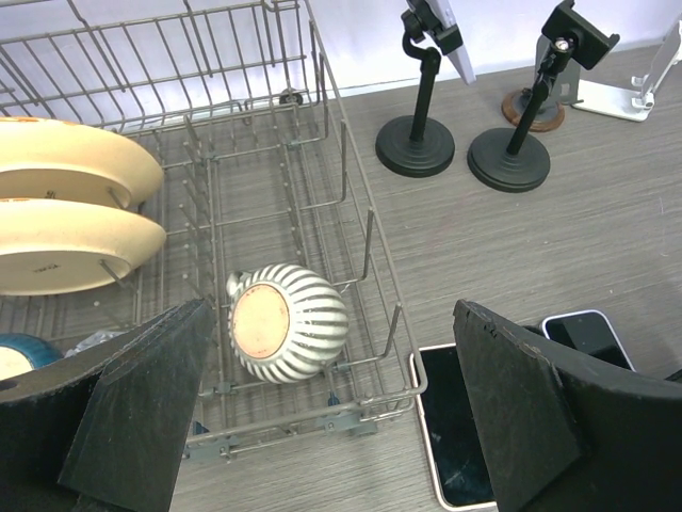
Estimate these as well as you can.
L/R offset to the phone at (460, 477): Right 11.2 centimeters.
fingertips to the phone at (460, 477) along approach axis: 0.6 centimeters.
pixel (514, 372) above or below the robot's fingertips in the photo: Below.
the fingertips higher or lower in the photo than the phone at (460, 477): Higher.
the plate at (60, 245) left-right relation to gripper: Left.
